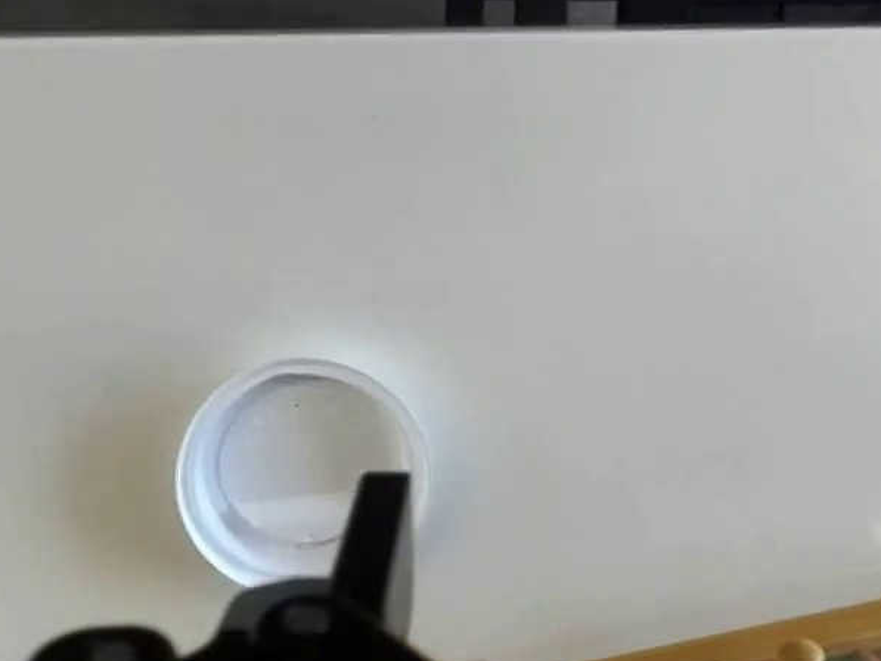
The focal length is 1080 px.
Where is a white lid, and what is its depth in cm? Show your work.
Location: (303, 425)
Endpoints: (187, 529), (402, 404)
Size in the image = √((402 - 187)² + (529 - 404)²) = 249 px
Actual size ≈ 9.3 cm
Distance = focal length · actual size / size in the image = 1080 · 9.3 / 249 = 40.3 cm
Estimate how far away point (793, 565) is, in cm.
47.7
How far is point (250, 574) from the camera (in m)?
0.42
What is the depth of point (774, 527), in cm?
46.8
